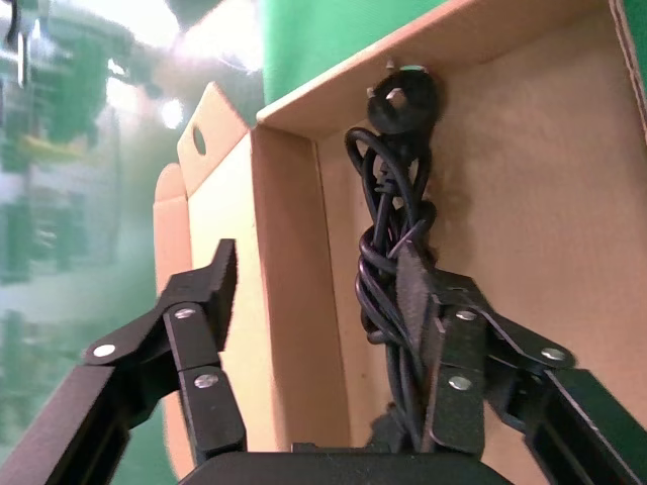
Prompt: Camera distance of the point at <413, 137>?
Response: The camera is 9.3 in from the point at <413, 137>.

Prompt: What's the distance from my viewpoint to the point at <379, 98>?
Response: The depth is 9.1 in.

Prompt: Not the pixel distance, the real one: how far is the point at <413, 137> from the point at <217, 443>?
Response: It comes to 7.6 in.

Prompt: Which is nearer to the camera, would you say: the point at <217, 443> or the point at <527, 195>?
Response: Looks like the point at <217, 443>.

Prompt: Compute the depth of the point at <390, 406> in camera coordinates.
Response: The camera is 9.8 in from the point at <390, 406>.

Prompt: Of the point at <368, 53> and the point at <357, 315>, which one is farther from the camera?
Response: The point at <357, 315>, by depth.

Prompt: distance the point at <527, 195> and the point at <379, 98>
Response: roughly 3.4 in

